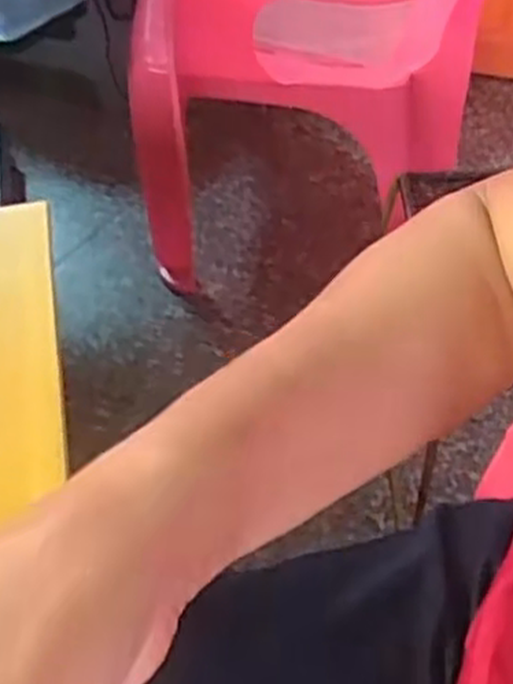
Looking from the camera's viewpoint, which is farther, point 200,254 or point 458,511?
point 200,254

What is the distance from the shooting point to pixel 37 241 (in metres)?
0.519

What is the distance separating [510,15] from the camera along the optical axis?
1.180 metres

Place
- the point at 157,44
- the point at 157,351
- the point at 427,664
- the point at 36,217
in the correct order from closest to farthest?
the point at 427,664, the point at 36,217, the point at 157,44, the point at 157,351

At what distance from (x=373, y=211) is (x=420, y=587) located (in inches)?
32.02

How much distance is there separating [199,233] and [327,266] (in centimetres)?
19.6

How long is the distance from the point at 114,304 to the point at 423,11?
1.737ft

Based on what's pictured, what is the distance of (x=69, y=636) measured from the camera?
0.714 ft

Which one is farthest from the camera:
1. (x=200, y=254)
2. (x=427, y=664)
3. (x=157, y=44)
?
(x=200, y=254)

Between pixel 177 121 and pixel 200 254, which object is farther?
pixel 200 254

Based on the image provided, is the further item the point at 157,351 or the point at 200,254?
the point at 200,254

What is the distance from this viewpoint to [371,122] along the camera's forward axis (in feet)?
3.292

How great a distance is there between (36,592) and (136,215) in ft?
3.413

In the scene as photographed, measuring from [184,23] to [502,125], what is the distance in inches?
23.89

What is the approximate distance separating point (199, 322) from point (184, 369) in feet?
0.229

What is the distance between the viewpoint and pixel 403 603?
484 mm

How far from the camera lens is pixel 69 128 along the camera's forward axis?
1315 mm

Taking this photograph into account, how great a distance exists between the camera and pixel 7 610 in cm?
21.0

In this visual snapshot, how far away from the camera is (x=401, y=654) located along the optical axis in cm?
48.1

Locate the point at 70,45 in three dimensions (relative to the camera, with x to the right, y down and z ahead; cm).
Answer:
(-25.7, -41.4, 124.1)

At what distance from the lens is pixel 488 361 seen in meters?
0.357

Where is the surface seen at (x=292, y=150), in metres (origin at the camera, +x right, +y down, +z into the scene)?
(0.053, -0.280, 1.274)

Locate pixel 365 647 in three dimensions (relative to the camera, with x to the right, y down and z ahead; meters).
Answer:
(0.059, 0.161, 0.485)
